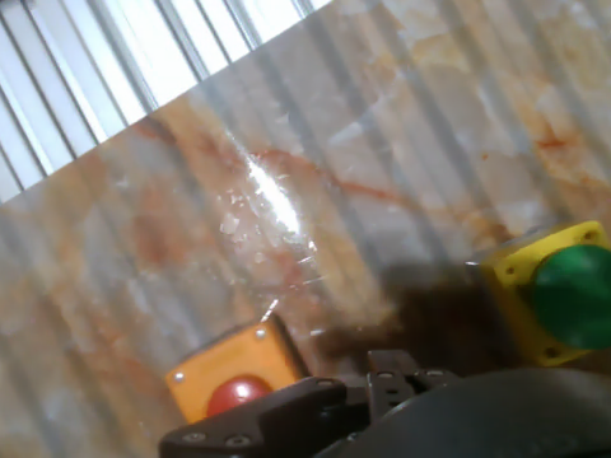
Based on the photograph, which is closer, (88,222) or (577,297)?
(577,297)

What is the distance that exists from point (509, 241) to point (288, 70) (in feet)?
0.667

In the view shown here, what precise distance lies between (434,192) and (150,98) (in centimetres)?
22.2

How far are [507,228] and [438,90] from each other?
11.2 cm

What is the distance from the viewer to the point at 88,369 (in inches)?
16.68

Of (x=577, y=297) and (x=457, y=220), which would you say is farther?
(x=457, y=220)

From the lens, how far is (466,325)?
420 mm

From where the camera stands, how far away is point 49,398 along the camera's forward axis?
0.424 meters

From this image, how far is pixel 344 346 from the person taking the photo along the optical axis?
0.421 m

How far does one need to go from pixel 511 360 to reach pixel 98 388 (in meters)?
0.302

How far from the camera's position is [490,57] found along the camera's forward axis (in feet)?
1.390

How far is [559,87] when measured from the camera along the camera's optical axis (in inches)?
16.62

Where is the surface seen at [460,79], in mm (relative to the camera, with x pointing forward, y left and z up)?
(424, -113, 109)

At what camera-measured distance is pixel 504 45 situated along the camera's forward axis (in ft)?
1.389

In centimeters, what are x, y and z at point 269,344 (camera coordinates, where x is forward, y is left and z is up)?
(35.8, 2.3, -7.2)

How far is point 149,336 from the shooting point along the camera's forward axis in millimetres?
424

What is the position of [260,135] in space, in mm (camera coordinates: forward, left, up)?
(426, 34, 69)

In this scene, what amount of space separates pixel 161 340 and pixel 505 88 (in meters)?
0.312

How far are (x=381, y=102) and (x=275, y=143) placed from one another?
0.083m

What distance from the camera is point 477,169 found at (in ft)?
1.386

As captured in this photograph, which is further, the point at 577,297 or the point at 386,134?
the point at 386,134
